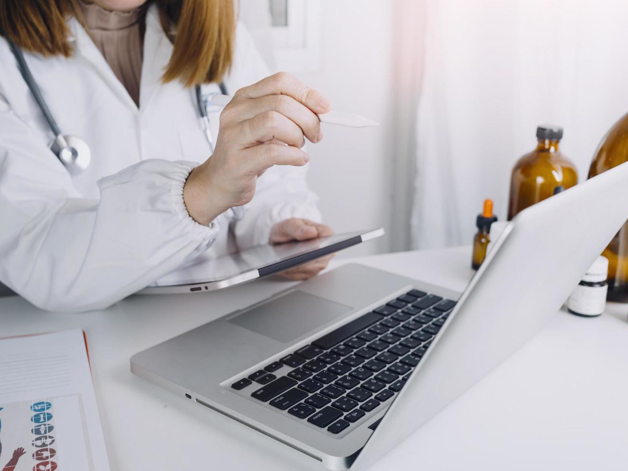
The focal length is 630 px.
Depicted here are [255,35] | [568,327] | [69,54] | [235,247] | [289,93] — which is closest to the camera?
[289,93]

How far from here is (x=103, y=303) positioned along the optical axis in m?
0.79

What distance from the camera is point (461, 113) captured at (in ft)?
4.87

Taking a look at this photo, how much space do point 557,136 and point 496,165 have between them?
1.58 feet

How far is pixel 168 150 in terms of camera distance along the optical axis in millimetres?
1064

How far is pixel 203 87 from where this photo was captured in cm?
110

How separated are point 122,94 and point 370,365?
624 millimetres

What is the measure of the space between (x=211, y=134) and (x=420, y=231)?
697 millimetres

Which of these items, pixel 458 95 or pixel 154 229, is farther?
pixel 458 95

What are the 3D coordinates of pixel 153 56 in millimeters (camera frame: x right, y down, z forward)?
(-270, -300, 1060)

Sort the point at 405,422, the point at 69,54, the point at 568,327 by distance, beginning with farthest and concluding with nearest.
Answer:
the point at 69,54 → the point at 568,327 → the point at 405,422

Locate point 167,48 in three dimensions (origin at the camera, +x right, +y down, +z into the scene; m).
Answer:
(-0.25, -0.32, 1.07)

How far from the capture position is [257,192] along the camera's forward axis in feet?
3.85

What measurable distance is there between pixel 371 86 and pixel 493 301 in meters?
1.27

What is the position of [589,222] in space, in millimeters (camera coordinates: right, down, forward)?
(233, -11, 537)

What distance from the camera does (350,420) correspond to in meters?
0.55

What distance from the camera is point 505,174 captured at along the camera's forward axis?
141cm

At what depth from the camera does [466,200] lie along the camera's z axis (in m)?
1.51

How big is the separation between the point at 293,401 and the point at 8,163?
0.48 metres

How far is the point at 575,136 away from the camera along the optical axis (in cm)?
125

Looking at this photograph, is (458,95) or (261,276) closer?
(261,276)

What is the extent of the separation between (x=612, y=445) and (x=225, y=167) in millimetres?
452

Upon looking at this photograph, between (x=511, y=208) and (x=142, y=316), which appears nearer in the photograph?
(x=142, y=316)
